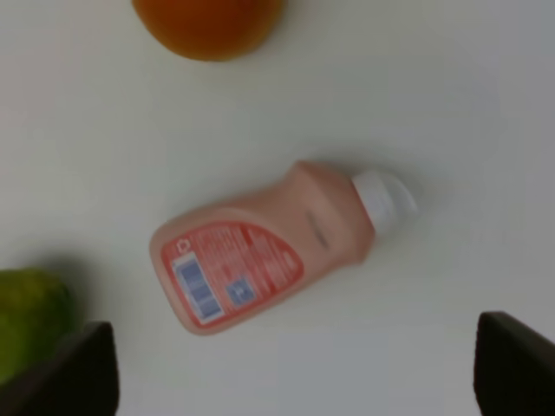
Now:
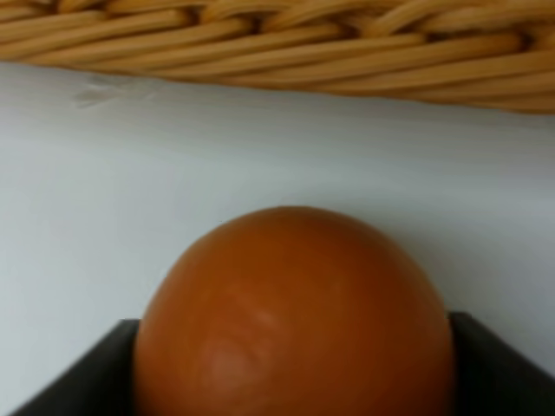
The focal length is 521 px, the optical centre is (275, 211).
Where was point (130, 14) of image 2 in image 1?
out of view
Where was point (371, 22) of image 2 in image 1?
out of view
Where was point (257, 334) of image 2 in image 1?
out of view
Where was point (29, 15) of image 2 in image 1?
out of view
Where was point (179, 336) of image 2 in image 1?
out of view
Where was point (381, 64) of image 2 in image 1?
out of view
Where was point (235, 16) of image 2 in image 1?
out of view
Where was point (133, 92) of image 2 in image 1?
out of view
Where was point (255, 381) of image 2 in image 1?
out of view
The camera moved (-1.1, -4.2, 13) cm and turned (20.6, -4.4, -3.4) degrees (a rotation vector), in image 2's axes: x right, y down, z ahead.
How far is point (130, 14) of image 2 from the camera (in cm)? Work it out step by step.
In image 1: out of view, so can't triangulate
Depth ≈ 9.7 cm
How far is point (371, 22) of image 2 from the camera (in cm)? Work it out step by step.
In image 1: out of view, so can't triangulate
Depth ≈ 9.0 cm
